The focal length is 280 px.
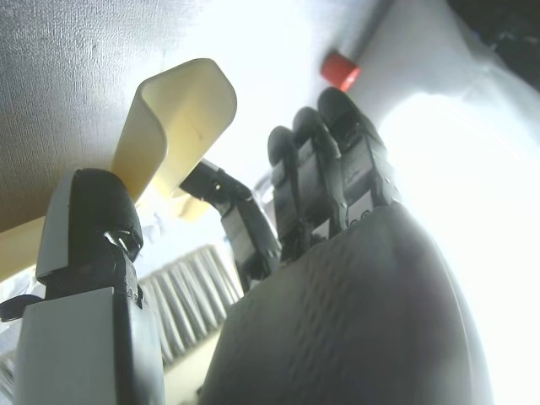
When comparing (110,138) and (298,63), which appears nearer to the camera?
(110,138)

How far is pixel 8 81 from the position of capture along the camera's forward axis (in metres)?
0.096

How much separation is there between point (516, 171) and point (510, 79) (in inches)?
3.79

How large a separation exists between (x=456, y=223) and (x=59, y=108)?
0.434 metres

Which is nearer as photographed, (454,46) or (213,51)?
(213,51)

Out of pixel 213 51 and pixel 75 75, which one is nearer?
pixel 75 75

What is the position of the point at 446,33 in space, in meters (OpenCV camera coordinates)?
(0.166, -0.192, 0.288)

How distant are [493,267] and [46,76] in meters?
0.494

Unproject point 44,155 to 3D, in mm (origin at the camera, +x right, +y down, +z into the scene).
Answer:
(-114, -28, 128)

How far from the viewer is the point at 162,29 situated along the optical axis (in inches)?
5.13

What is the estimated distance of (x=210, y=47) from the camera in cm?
16.2

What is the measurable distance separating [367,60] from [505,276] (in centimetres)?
34.9

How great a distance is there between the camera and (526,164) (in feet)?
0.952

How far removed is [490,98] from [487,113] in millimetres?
15

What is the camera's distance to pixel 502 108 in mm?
282

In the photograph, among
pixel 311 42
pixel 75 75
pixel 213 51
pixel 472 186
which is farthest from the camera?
pixel 472 186

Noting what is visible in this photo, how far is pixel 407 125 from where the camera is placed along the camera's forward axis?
1.156ft

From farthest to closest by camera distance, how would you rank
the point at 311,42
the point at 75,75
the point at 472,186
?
the point at 472,186 → the point at 311,42 → the point at 75,75

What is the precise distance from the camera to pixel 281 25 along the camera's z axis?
0.198m

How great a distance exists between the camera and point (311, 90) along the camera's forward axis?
320 millimetres

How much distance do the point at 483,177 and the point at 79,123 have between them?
38.5cm

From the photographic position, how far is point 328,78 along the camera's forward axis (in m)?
0.300

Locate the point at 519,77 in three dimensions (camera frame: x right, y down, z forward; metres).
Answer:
(0.234, -0.141, 0.276)
